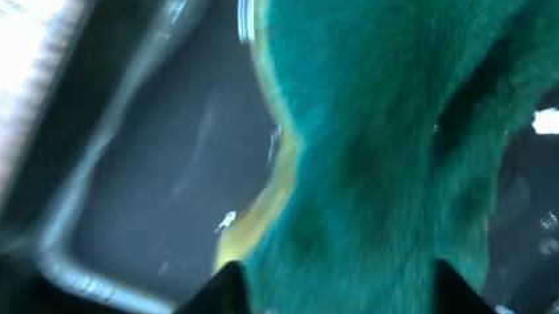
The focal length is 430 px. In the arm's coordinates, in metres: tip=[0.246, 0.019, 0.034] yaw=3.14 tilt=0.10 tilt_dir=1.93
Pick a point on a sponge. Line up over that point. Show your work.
Sponge: pixel (440, 1)
Spot straight below the gripper: (334, 240)
Error right in the picture: about 0.021 m
Error up in the picture: about 0.056 m
Picture right, in the arm's axes = (cos(yaw), sin(yaw)) = (cos(3.14), sin(3.14)) = (-1.000, 0.002)
Picture up, in the arm's axes = (-sin(yaw), cos(yaw)) = (-0.002, -1.000)
Move = error right * picture right + error up * picture up = 0.021 * (-1.000, 0.002) + 0.056 * (-0.002, -1.000) = (-0.021, -0.056) m
New position = tip + move = (0.246, 0.019) + (-0.021, -0.056) = (0.225, -0.037) m
Distance to move = sqrt((-0.021)^2 + (-0.056)^2) = 0.060 m
Lined up to begin with (within 0.02 m)? 0.060 >= 0.02, so no
